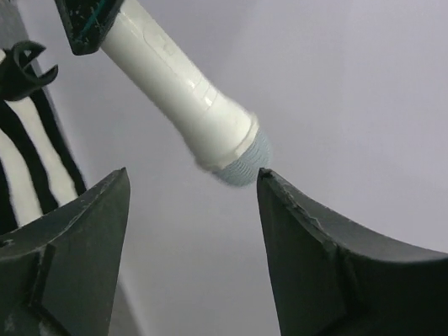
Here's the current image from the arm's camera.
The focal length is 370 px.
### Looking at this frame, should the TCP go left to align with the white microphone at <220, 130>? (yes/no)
No.

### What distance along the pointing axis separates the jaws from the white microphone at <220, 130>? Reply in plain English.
The axial distance from the jaws to the white microphone at <220, 130> is 2.2 in.

